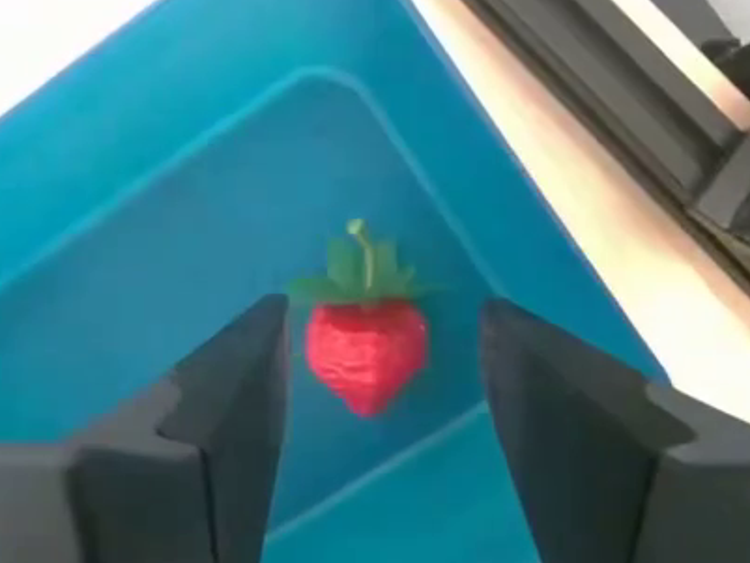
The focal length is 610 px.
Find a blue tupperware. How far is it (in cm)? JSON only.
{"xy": [266, 116], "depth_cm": 18.2}
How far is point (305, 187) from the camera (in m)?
0.181
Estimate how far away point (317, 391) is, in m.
0.181
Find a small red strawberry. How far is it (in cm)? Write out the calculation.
Position in the image: (367, 332)
Edge pixels: (319, 277), (419, 370)
Apparent size = √((419 - 319)² + (370 - 277)²) = 137 px
Real size ≈ 3.5 cm
Depth = focal length × real size / apparent size = 610 × 3.5 / 137 = 15.6 cm
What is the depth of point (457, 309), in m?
0.178
